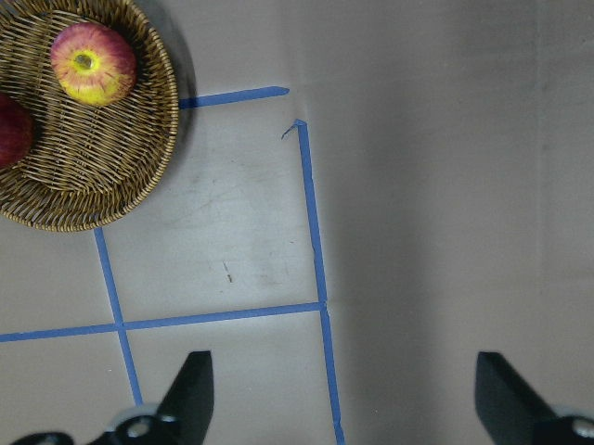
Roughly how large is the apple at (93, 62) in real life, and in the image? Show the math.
Real size ~ 6.7 cm
Opposite edges: (58, 80), (129, 45)
Size in pixels = sqrt((129 - 58)**2 + (80 - 45)**2) = 79 px
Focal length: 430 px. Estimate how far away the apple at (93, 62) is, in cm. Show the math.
Distance from the camera = focal length * real size / size in pixels = 430 * 6.7 / 79 = 36.5 cm
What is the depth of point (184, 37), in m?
0.41
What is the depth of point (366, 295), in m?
0.47
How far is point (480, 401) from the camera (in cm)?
14.0
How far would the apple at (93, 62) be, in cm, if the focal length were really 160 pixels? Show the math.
Distance from the camera = focal length * real size / size in pixels = 160 * 6.7 / 79 = 13.6 cm
